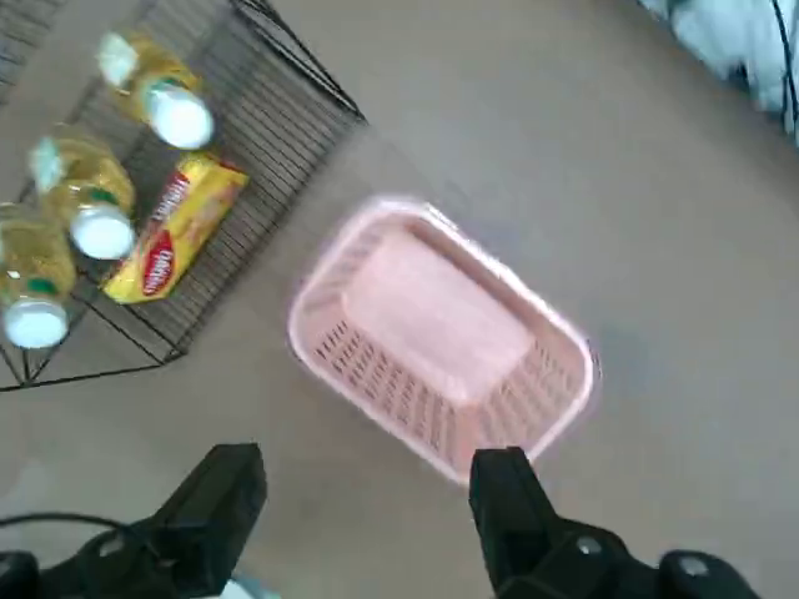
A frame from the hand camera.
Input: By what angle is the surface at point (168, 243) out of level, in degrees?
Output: 77°
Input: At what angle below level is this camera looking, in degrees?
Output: 82°
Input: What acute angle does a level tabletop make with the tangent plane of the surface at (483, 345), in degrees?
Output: 0°
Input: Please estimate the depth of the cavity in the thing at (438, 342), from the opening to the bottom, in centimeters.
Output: 17.0 cm
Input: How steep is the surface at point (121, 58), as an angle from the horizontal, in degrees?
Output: 35°
